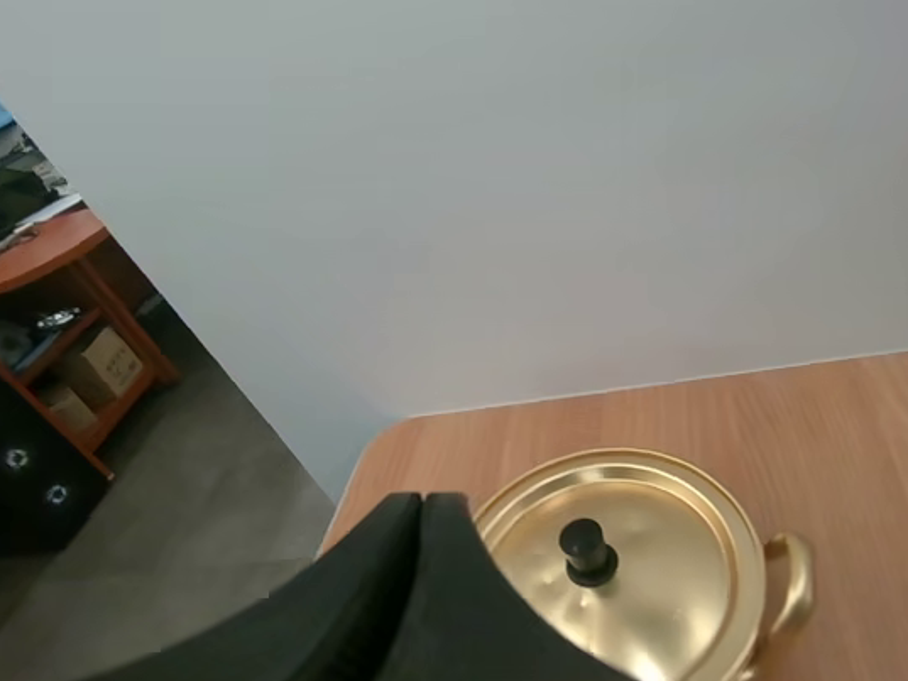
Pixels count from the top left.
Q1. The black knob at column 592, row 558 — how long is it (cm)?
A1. 3.4 centimetres, roughly.

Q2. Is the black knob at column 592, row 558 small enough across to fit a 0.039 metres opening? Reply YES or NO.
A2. YES.

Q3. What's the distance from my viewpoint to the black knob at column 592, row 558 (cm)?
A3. Its depth is about 32.4 centimetres.

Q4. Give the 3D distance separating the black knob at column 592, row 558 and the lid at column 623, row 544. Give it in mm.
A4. roughly 28 millimetres

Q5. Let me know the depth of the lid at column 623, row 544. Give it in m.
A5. Depth: 0.345 metres.

